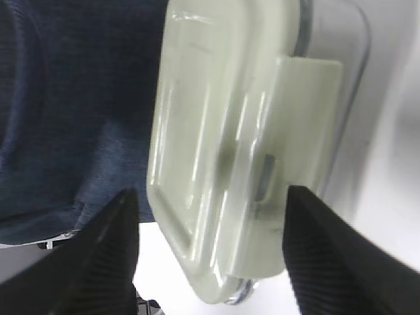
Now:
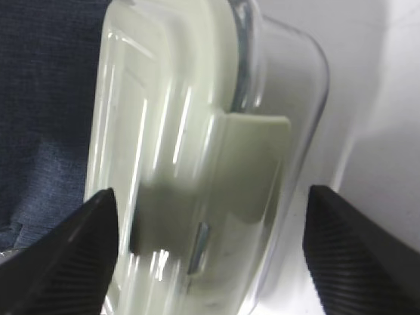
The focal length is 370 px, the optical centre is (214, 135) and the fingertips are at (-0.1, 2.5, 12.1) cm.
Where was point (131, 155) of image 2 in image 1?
[197, 114]
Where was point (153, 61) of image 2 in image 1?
[222, 28]
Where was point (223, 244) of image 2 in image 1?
[286, 172]
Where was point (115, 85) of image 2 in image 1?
[179, 60]
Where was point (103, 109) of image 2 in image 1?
[167, 83]
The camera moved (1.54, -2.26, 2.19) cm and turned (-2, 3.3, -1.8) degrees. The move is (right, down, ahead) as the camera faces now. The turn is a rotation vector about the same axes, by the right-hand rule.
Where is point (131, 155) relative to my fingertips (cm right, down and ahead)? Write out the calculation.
Same point in image 1: (197, 114)
Lens distortion: small
With the camera's turn undone = (197, 114) rotated by (2, -3.3, 1.8) degrees = (176, 100)
Parallax in y = 100 − 155 = -55 px
Pixels from centre = 100 − 135 = -35 px
Depth = (focal length × move down − pixels from centre × move ahead) ÷ parallax = (370 × (-2.26) − (-35) × 2.19) ÷ (-55) = (-836.2 − (-76.65)) ÷ (-55) = -759.55 ÷ (-55) = 13.8 cm
Right of the camera = (x − centre x) × depth ÷ focal length = (131 − 214) × 13.8 ÷ 370 = -3.1 cm
Down from the camera = (y − centre y) × depth ÷ focal length = (155 − 135) × 13.8 ÷ 370 = 0.7 cm
Offset = (right, down, depth) − fingertips = (-3.1, 0.7, 13.8) − (-0.1, 2.5, 12.1) = (-3.0, -1.8, 1.7) cm
Is that point where the fingertips would close? no
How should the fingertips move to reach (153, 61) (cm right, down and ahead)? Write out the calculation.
Same point in image 1: (222, 28)
Lens distortion: small
With the camera's turn undone = (222, 28) rotated by (2, -3.3, 1.8) degrees = (204, 14)
Parallax in x = 204 − 153 = 51 px
Pixels from centre = 204 − 214 = -10 px
Depth = (focal length × move right − pixels from centre × move ahead) ÷ parallax = (370 × 1.54 − (-10) × 2.19) ÷ 51 = (569.8 − (-21.9)) ÷ 51 = 591.7 ÷ 51 = 11.6 cm
Right of the camera = (x − centre x) × depth ÷ focal length = (153 − 214) × 11.6 ÷ 370 = -1.9 cm
Down from the camera = (y − centre y) × depth ÷ focal length = (61 − 135) × 11.6 ÷ 370 = -2.3 cm
Offset = (right, down, depth) − fingertips = (-1.9, -2.3, 11.6) − (-0.1, 2.5, 12.1) = (-1.8, -4.8, -0.5) cm
Is that point where the fingertips would close? no
